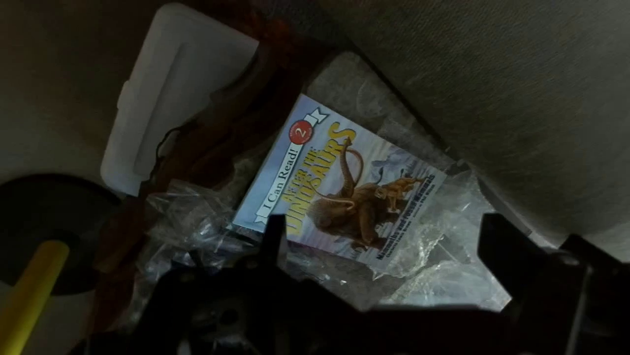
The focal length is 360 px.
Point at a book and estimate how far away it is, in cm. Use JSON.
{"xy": [351, 188], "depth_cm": 42.1}
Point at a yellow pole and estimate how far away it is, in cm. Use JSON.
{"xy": [31, 291], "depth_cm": 72.1}
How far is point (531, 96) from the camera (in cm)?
30.6
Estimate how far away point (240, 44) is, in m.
0.700
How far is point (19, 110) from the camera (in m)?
0.756
